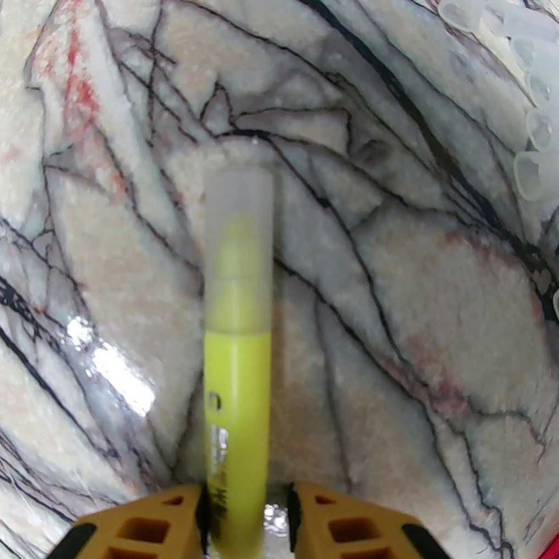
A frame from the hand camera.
Distance from the fingertips to the yellow pen seen at (x=239, y=360): 1.4 inches.
